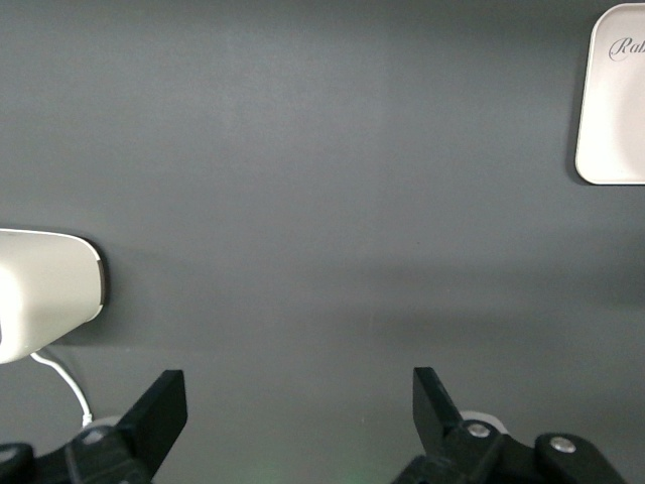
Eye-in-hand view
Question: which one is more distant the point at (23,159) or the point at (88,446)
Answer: The point at (23,159)

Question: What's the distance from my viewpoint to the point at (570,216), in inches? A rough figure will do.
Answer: 22 inches

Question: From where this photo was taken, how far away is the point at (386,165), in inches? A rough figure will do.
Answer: 21 inches

